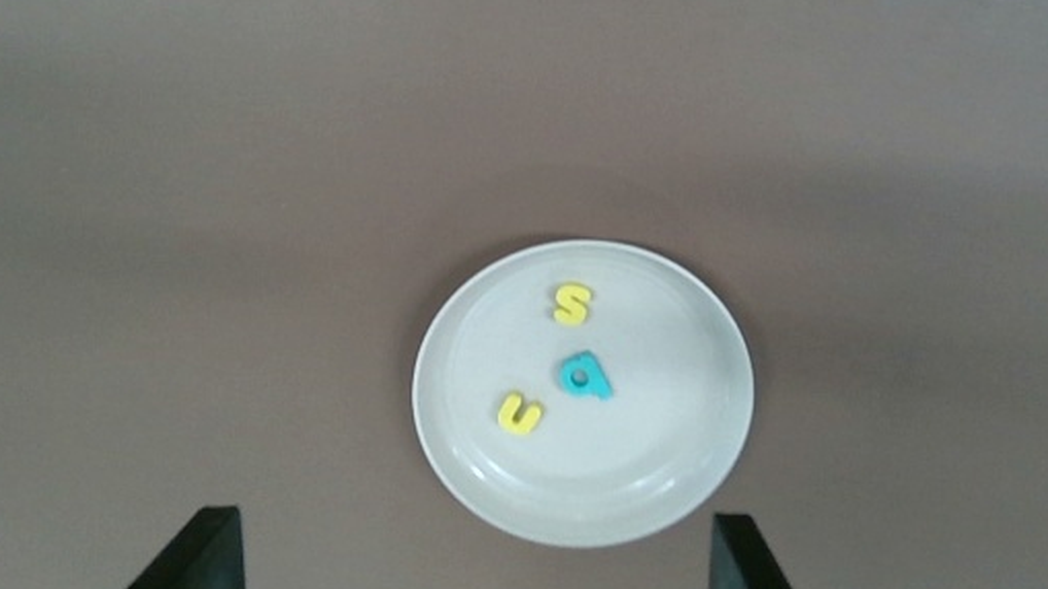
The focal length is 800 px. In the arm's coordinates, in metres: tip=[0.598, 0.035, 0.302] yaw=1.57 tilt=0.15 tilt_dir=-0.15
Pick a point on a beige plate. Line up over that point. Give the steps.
Beige plate: pixel (686, 423)
Where the gripper would land: (524, 207)
Gap right in the picture ≈ 0.098 m
Gap up in the picture ≈ -0.135 m
Picture right, in the arm's axes = (cos(yaw), sin(yaw)) = (cos(1.57), sin(1.57)) = (0.001, 1.000)
Picture up, in the arm's axes = (-sin(yaw), cos(yaw)) = (-1.000, 0.001)
Move = gap right * picture right + gap up * picture up = 0.098 * (0.001, 1.000) + (-0.135) * (-1.000, 0.001) = (0.135, 0.098) m
Target = tip + move = (0.598, 0.035) + (0.135, 0.098) = (0.733, 0.133) m
Length of the move = sqrt(0.135^2 + 0.098^2) = 0.167 m
Already lined up (within 0.02 m)? 0.167 >= 0.02, so no
